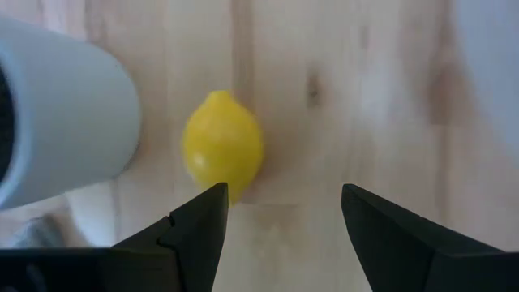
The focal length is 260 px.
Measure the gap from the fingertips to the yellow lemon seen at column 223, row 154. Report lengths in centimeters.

4.8 centimeters

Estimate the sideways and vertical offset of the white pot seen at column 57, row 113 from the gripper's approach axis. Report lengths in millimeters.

left by 101 millimeters and up by 31 millimeters

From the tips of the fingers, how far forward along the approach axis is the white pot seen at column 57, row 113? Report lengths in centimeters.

1.6 centimeters

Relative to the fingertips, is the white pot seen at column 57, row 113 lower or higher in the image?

higher

